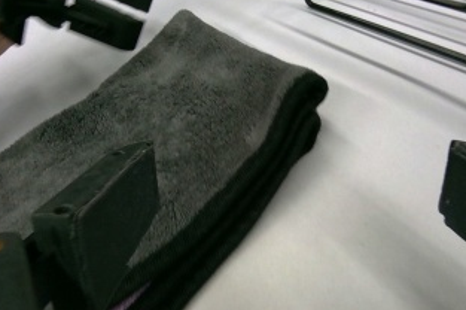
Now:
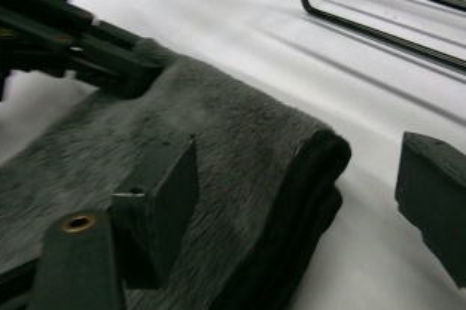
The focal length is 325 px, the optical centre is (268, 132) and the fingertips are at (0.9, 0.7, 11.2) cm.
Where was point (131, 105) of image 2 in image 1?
[169, 64]
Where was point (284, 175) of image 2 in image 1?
[281, 102]
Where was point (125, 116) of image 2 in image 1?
[166, 73]
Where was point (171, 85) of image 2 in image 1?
[202, 51]
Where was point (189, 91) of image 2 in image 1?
[216, 56]
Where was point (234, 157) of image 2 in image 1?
[248, 97]
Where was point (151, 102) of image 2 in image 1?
[185, 63]
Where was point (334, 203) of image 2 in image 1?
[314, 122]
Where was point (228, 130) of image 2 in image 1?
[244, 80]
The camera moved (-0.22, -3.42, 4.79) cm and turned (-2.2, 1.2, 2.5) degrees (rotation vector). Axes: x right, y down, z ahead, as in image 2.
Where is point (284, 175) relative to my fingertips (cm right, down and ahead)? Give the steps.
Match in image 1: (281, 102)
Lens distortion: small
Without the rotation = (281, 102) rotated by (2.2, -1.2, -2.5) degrees = (273, 89)
Shift in y = 89 - 175 = -86 px
Pixels from centre = 89 - 132 = -43 px
Depth = (focal length * move down - pixels from centre * move ahead) / shift = (325 * (-3.42) - (-43) * 4.79) / (-86) = (-1111.5 - (-205.97)) / (-86) = -905.53 / (-86) = 10.5 cm
Right of the camera = (x - centre x) * depth / focal length = (284 - 268) * 10.5 / 325 = 0.5 cm
Down from the camera = (y - centre y) * depth / focal length = (175 - 132) * 10.5 / 325 = 1.4 cm
From the fingertips = (right, down, depth) - fingertips = (0.5, 1.4, 10.5) - (0.9, 0.7, 11.2) = (-0.4, 0.7, -0.7) cm
Between the fingers? yes
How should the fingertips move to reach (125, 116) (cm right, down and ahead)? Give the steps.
Match in image 1: (166, 73)
Lens distortion: small
Without the rotation = (166, 73) rotated by (2.2, -1.2, -2.5) degrees = (155, 64)
Shift in y = 64 - 116 = -52 px
Pixels from centre = 64 - 132 = -68 px
Depth = (focal length * move down - pixels from centre * move ahead) / shift = (325 * (-3.42) - (-68) * 4.79) / (-52) = (-1111.5 - (-325.72)) / (-52) = -785.78 / (-52) = 15.1 cm
Right of the camera = (x - centre x) * depth / focal length = (125 - 268) * 15.1 / 325 = -6.6 cm
Down from the camera = (y - centre y) * depth / focal length = (116 - 132) * 15.1 / 325 = -0.7 cm
From the fingertips = (right, down, depth) - fingertips = (-6.6, -0.7, 15.1) - (0.9, 0.7, 11.2) = (-7.5, -1.4, 3.9) cm
Between the fingers? no
